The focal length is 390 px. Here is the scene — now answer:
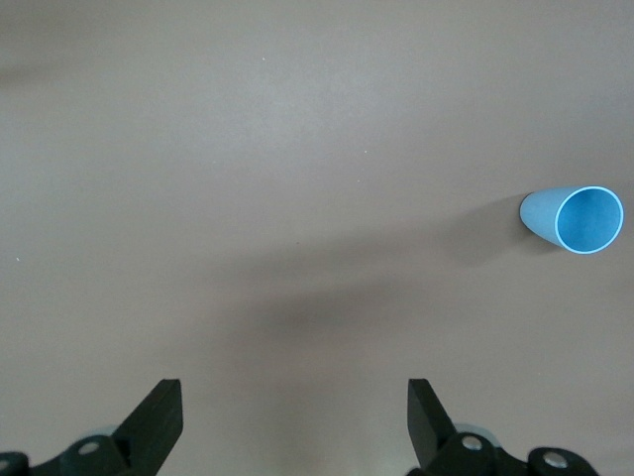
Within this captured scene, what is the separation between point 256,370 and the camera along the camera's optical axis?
57.7 cm

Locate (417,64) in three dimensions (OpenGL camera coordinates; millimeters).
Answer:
(127, 231, -497)

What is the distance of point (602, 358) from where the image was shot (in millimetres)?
585

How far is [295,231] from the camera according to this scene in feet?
1.761

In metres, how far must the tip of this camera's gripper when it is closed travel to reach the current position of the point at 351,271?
0.390

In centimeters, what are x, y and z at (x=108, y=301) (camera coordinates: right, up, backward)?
(-30.6, -8.6, -55.2)

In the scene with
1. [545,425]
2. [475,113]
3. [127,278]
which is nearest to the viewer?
[475,113]

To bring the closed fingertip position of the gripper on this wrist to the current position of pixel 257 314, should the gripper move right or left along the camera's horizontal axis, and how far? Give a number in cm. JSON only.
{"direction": "left", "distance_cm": 8.1}

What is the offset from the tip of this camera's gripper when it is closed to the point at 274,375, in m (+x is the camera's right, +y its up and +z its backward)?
(-0.058, -0.139, -0.415)

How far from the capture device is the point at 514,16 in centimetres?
48.8

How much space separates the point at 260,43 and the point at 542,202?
412 millimetres

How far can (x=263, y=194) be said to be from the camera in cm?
52.6

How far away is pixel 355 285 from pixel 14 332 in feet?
1.653

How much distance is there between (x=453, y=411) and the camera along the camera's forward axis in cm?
59.8

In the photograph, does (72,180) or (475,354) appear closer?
(72,180)

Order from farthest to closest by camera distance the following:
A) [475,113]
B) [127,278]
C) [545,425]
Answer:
1. [545,425]
2. [127,278]
3. [475,113]

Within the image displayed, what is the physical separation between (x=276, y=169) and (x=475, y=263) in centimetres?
31.1

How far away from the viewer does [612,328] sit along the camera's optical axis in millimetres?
576

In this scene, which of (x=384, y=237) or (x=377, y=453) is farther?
(x=377, y=453)

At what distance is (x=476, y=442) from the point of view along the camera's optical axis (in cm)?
10.2

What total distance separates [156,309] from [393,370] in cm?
36.4

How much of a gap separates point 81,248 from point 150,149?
173mm

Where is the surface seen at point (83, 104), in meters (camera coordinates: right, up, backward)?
(-0.309, 0.180, -0.498)

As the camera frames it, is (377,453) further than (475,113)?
Yes

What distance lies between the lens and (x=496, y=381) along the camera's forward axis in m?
0.589

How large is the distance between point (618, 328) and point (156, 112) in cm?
73.6

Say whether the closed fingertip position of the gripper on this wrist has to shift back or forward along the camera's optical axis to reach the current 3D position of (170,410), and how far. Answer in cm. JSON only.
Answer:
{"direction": "back", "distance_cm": 2.3}
